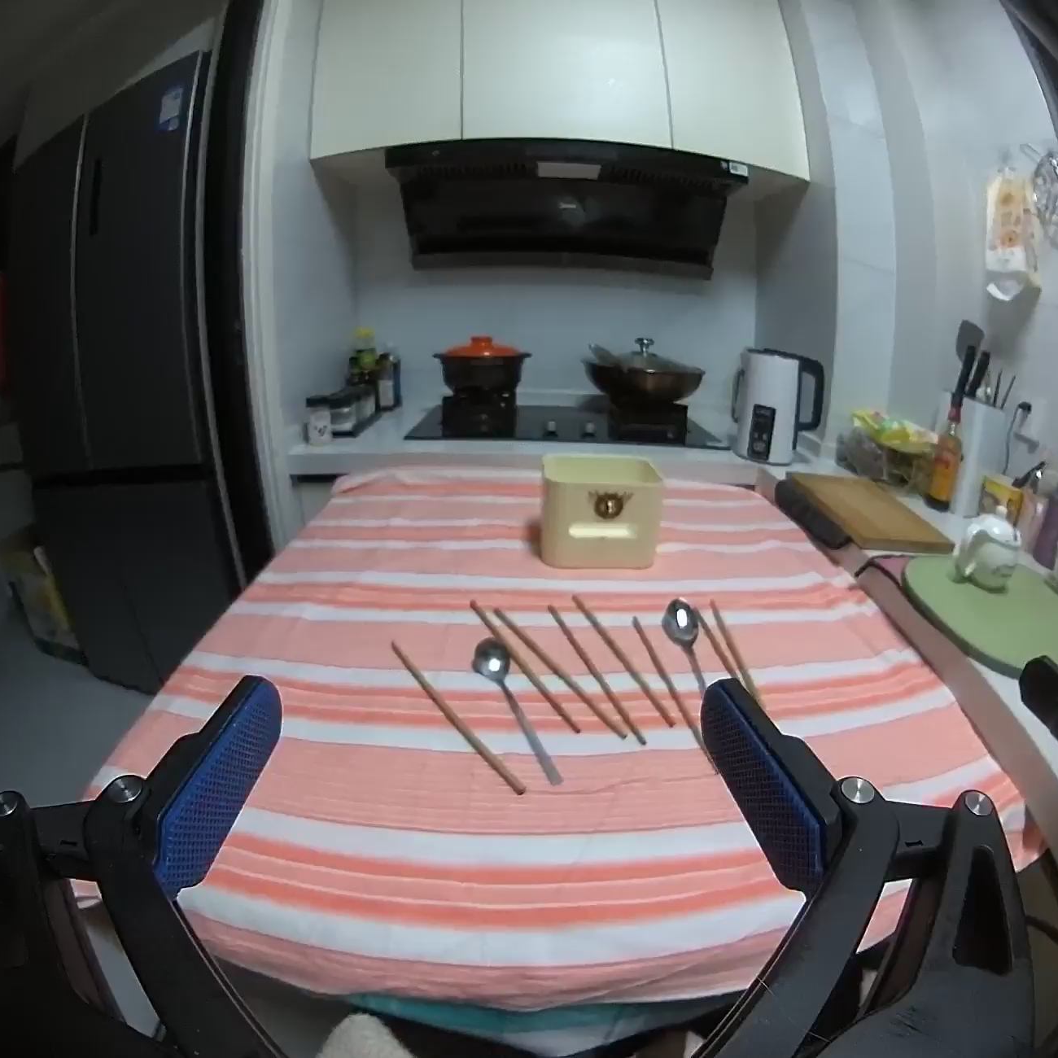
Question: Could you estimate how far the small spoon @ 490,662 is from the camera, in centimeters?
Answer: 47.9

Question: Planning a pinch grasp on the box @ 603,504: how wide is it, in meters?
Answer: 0.162

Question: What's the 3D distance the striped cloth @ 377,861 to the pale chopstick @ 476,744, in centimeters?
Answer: 13.6

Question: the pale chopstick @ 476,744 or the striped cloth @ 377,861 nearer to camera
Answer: striped cloth

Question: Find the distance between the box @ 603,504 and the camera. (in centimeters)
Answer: 63.9

